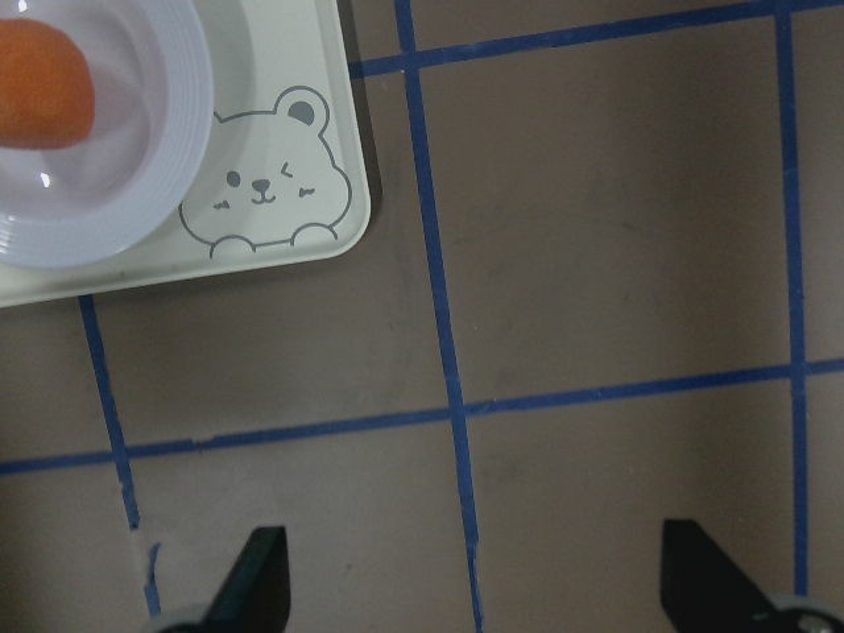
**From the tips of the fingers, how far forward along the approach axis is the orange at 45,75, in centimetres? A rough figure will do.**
about 20 centimetres

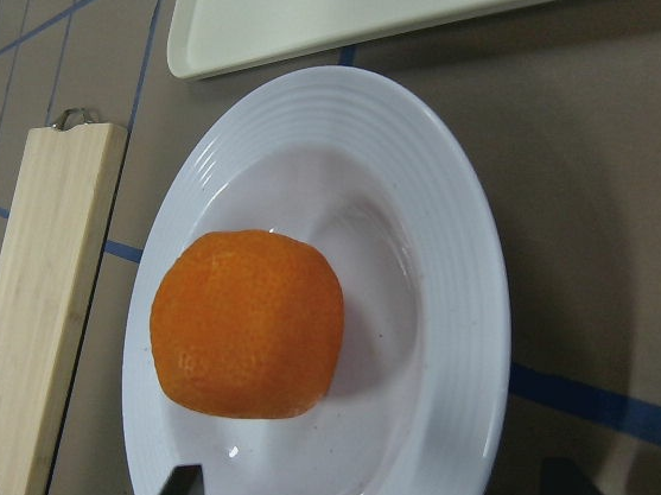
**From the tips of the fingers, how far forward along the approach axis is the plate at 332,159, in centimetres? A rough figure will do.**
about 6 centimetres

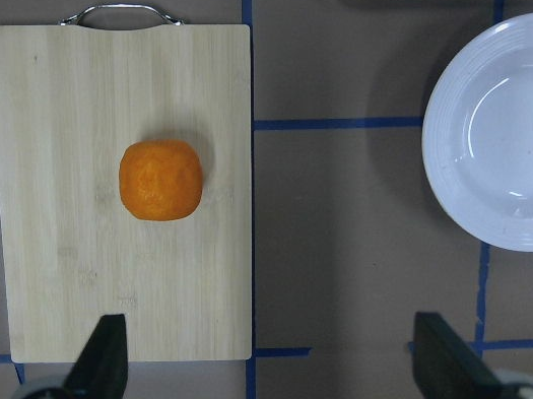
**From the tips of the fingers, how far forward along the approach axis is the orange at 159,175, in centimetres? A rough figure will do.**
about 20 centimetres

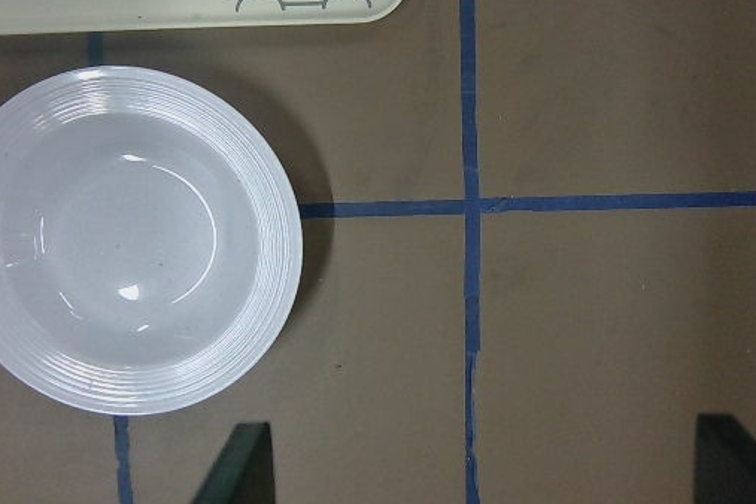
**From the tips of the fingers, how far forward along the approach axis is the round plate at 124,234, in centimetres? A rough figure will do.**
about 30 centimetres

